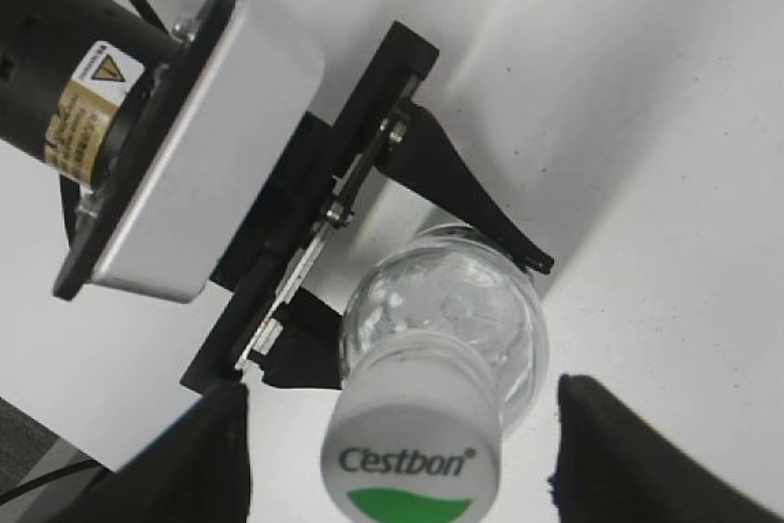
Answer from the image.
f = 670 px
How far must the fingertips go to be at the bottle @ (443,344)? 2.0 cm
